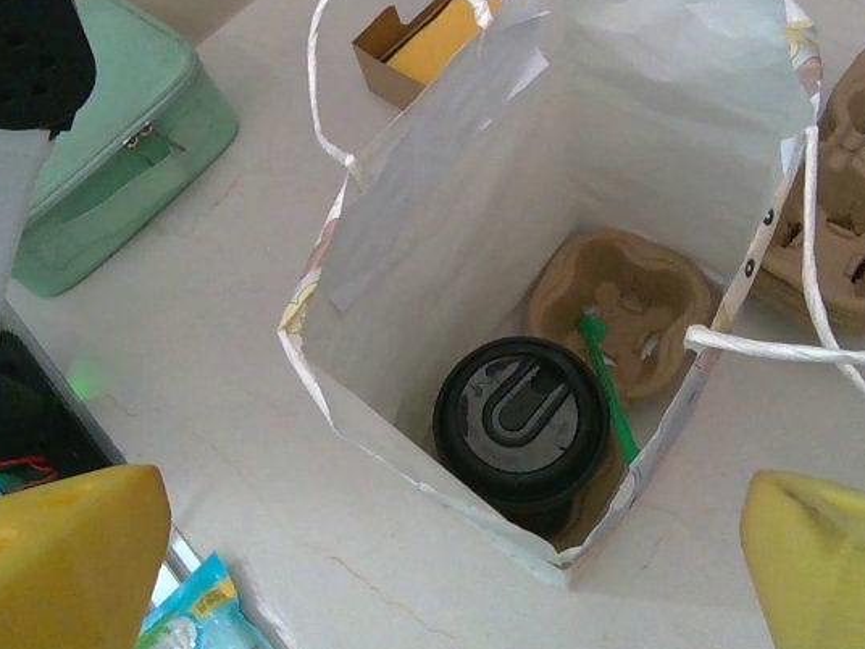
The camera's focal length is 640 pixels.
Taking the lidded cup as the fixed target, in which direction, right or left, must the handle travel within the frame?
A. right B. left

B.

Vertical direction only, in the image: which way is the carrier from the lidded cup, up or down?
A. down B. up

B.

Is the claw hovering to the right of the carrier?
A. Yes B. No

B.

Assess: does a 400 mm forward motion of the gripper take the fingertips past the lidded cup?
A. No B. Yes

B.

